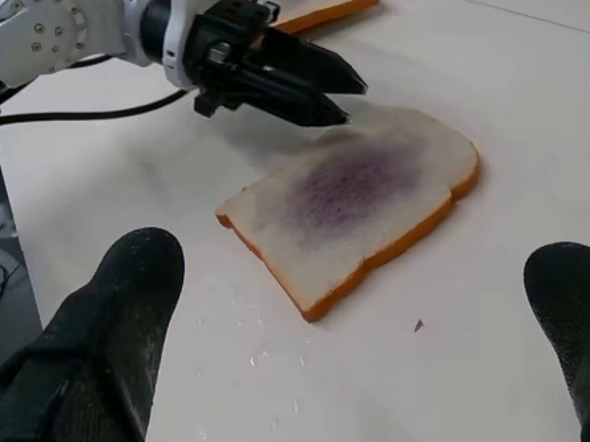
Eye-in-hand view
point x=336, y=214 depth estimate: 0.281 m
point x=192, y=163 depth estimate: 0.373 m
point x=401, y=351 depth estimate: 0.227 m
